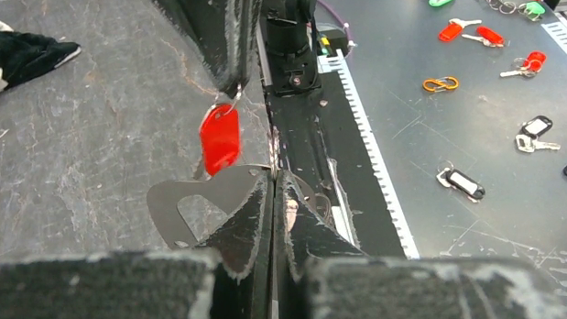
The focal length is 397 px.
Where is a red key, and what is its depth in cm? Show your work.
Position in the image: (220, 138)
Edges: (201, 140), (240, 138)
Apparent size = √((240 − 201)² + (140 − 138)²) = 39 px
Real size ≈ 1.9 cm
Depth = focal length × real size ÷ apparent size = 397 × 1.9 ÷ 39 = 19.3 cm
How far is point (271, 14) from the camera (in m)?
0.53
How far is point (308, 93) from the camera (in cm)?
57.4
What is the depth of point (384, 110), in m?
0.55
